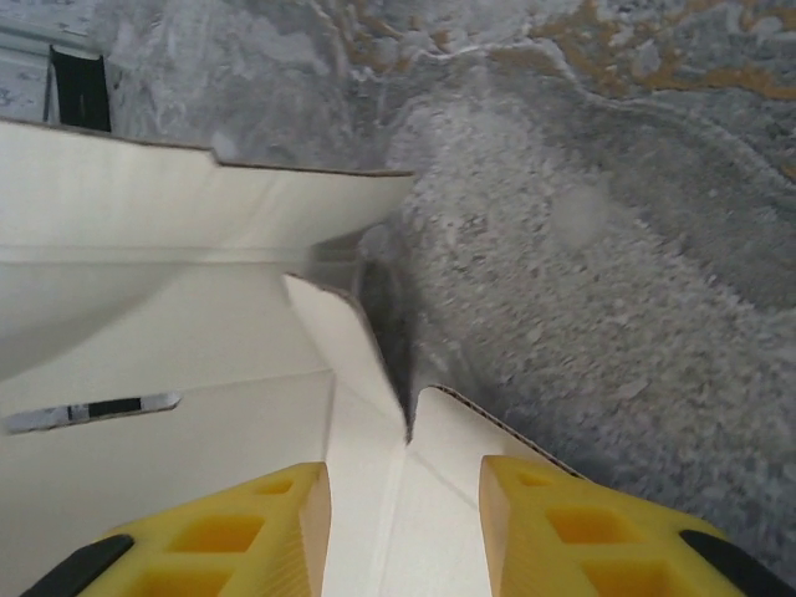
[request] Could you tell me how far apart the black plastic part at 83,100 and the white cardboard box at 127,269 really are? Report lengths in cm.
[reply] Approximately 45.2 centimetres.
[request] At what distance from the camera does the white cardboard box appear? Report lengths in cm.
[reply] Approximately 11.3 centimetres.
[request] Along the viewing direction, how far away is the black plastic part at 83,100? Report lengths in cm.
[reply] Approximately 45.4 centimetres.
